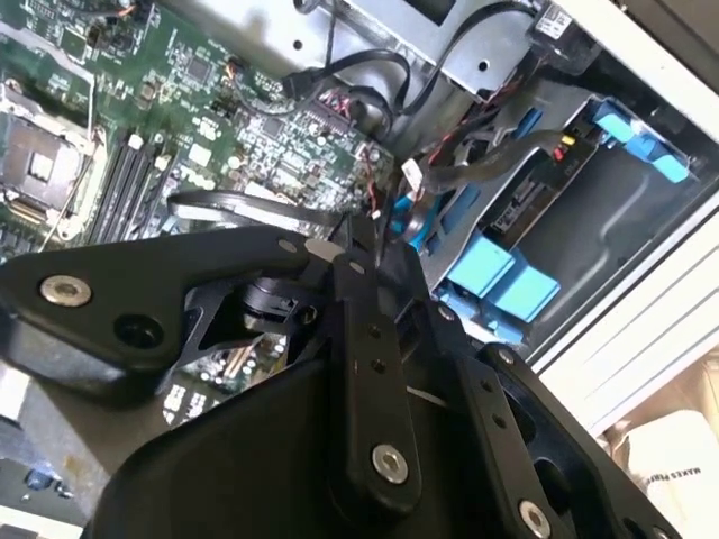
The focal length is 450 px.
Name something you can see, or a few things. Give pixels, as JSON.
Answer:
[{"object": "disk wire", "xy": [248, 204]}]

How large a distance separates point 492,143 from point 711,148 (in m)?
0.092

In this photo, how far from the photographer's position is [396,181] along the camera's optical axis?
0.970 feet

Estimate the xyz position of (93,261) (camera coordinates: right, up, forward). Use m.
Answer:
(-0.044, 0.001, 0.074)

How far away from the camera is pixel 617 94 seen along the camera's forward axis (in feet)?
0.603

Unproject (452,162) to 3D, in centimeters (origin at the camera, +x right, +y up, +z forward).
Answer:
(5.2, 5.9, 24.5)

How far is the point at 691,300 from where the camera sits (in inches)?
16.16

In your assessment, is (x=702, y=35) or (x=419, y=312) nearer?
(x=419, y=312)

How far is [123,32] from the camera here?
0.280 meters

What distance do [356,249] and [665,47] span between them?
0.134 metres

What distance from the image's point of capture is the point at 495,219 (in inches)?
8.15

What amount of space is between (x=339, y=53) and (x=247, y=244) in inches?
9.32

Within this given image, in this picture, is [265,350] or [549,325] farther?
[265,350]

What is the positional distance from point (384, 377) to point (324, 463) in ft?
0.062

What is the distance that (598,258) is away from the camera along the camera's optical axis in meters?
0.230

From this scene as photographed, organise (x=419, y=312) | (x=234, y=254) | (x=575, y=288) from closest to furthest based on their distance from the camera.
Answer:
1. (x=234, y=254)
2. (x=419, y=312)
3. (x=575, y=288)

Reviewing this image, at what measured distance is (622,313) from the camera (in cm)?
41.8

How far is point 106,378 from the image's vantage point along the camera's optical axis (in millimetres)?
62
